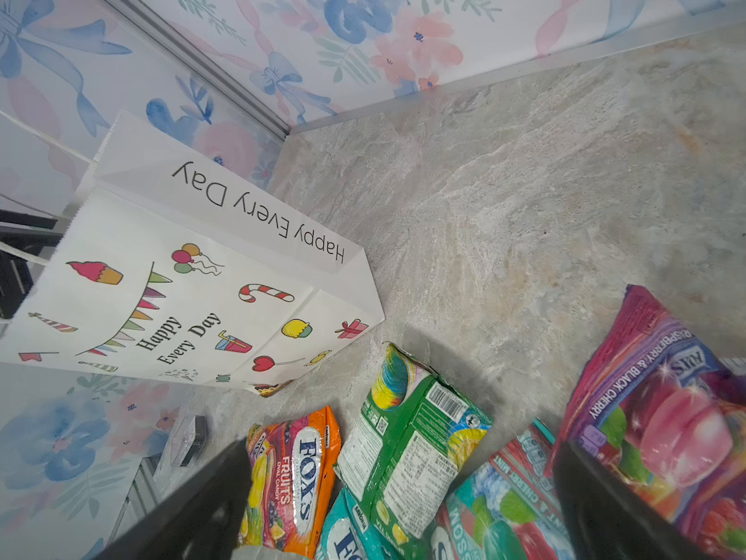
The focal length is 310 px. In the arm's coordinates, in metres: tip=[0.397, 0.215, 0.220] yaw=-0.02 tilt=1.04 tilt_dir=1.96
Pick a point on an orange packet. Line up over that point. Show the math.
Orange packet: at (293, 450)
Where the gripper would land: (546, 444)
Gap right in the image ≈ -0.275 m
Gap up in the image ≈ -0.004 m
Image right, in the arm's axes = (cos(yaw), sin(yaw)) = (cos(-0.02), sin(-0.02)) = (1.000, -0.020)
Image up, in the arm's axes = (-sin(yaw), cos(yaw)) = (0.020, 1.000)
Move = gap right * image right + gap up * image up = -0.275 * (1.000, -0.020) + (-0.004) * (0.020, 1.000) = (-0.275, 0.002) m
New position = tip + move = (0.397, 0.215) + (-0.275, 0.002) = (0.122, 0.217) m
Length of the move = sqrt((-0.275)^2 + 0.002^2) = 0.275 m
Lined up already (within 0.02 m)? 0.275 >= 0.02, so no
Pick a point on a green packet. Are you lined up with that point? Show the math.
Green packet: at (420, 428)
Where the gripper would land: (546, 444)
Gap right in the image ≈ -0.095 m
Gap up in the image ≈ 0.013 m
Image right, in the arm's axes = (cos(yaw), sin(yaw)) = (cos(-0.02), sin(-0.02)) = (1.000, -0.020)
Image up, in the arm's axes = (-sin(yaw), cos(yaw)) = (0.020, 1.000)
Move = gap right * image right + gap up * image up = -0.095 * (1.000, -0.020) + 0.013 * (0.020, 1.000) = (-0.095, 0.015) m
New position = tip + move = (0.397, 0.215) + (-0.095, 0.015) = (0.302, 0.230) m
Length of the move = sqrt((-0.095)^2 + 0.015^2) = 0.096 m
Lined up (within 0.02 m)? 0.096 >= 0.02, so no
